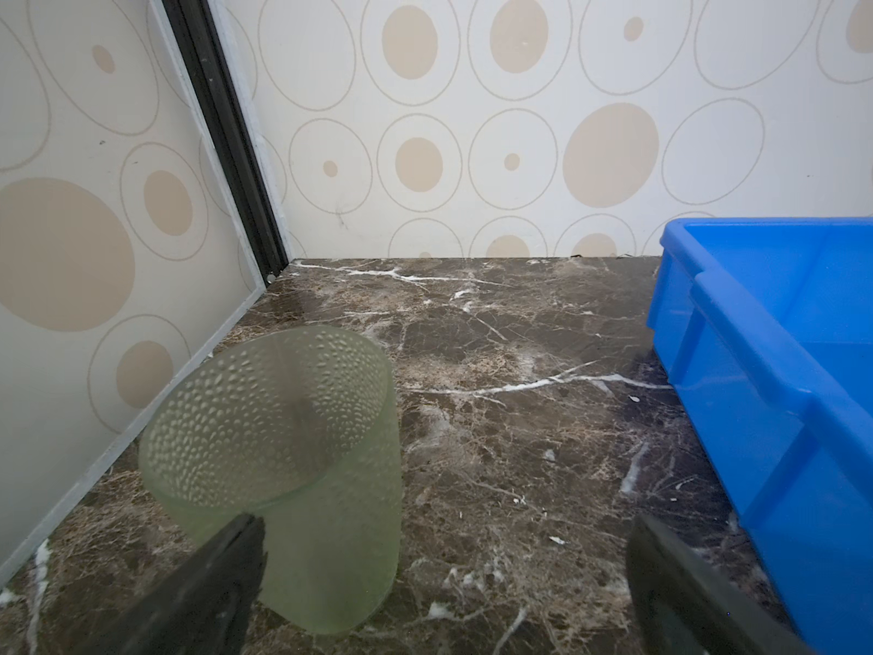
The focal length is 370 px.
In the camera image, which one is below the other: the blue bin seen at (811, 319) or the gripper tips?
the gripper tips
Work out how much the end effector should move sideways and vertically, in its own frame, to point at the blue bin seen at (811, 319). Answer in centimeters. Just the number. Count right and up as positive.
[+28.6, -3.3]
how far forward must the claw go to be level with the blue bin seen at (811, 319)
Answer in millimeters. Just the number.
191
